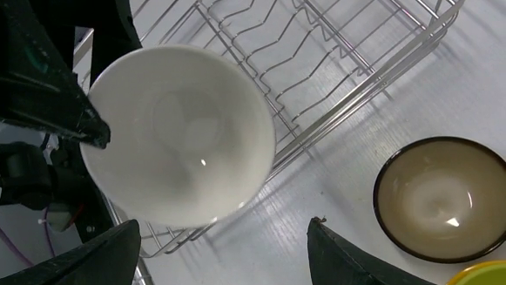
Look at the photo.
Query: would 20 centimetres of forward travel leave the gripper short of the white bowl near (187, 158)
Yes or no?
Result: No
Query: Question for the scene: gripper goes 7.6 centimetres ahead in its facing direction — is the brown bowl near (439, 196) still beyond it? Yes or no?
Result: Yes
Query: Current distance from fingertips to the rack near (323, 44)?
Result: 35.7 centimetres
